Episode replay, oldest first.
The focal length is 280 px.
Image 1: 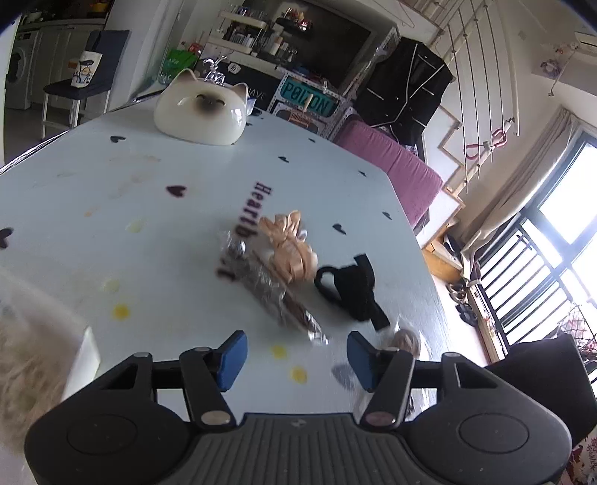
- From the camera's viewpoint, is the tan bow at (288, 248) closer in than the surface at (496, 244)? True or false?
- True
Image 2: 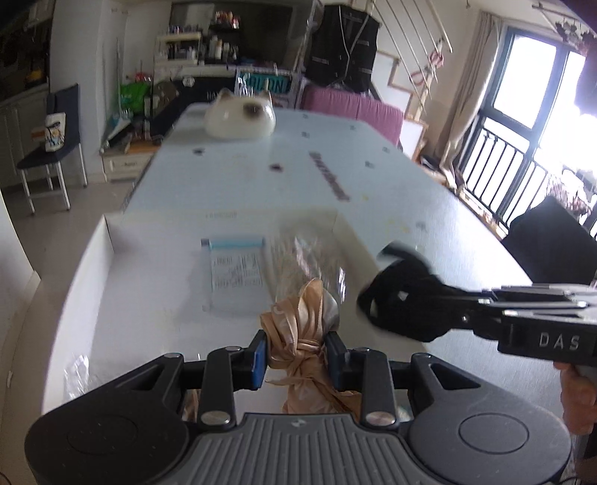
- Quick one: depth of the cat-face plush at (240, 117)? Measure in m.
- 0.56 m
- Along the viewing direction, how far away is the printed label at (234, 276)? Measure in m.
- 0.27 m
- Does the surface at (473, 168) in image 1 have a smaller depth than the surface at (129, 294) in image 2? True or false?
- False
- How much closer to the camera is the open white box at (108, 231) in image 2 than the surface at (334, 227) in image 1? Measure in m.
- 0.19 m
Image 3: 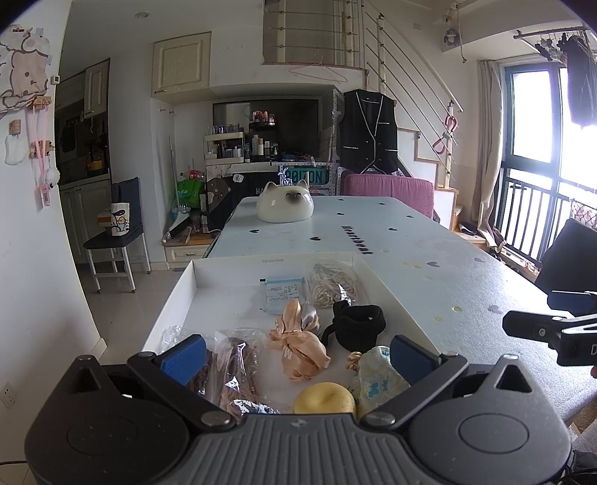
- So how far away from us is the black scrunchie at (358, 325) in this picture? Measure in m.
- 0.29 m
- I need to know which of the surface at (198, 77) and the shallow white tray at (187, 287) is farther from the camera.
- The surface at (198, 77)
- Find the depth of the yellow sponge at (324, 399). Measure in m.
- 0.20 m
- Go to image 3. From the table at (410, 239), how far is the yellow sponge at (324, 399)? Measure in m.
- 0.60 m
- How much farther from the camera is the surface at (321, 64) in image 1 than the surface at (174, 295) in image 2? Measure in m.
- 1.38 m
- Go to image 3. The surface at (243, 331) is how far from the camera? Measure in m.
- 0.32 m
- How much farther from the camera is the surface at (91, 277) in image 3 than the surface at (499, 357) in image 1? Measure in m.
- 0.30 m
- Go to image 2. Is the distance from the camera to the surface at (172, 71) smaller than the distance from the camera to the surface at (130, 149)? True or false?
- True
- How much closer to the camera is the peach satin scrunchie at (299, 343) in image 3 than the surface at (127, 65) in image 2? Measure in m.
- 1.24 m
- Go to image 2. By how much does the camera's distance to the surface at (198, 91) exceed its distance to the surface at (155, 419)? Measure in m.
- 1.50 m
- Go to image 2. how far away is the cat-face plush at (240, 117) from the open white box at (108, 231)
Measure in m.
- 0.44 m
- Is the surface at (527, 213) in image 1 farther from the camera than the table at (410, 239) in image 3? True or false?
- True
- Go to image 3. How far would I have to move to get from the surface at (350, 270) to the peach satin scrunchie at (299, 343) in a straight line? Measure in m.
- 0.21 m
